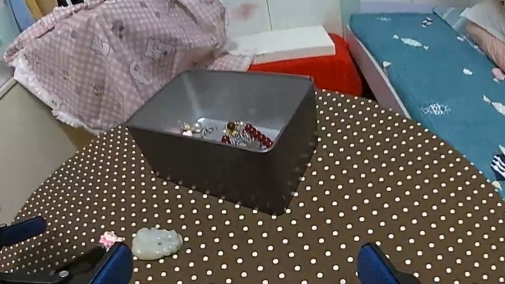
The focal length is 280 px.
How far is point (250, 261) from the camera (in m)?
0.19
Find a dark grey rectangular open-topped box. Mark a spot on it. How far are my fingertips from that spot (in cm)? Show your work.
Where the fingertips would meet: pixel (246, 244), depth ≈ 12.9 cm
Dark grey rectangular open-topped box: pixel (261, 180), depth ≈ 19.1 cm
Forward = object depth − fingertip depth = 19.1 − 12.9 = 6.2 cm
Right of the fingertips ≈ 1.0 cm
Down from the fingertips ≈ -2.7 cm
Straight-line distance = √(forward² + right² + down²) = √(6.2² + 1.0² + (-2.7)²) = 6.8 cm
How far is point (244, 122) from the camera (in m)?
0.30
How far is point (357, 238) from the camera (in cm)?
18.7
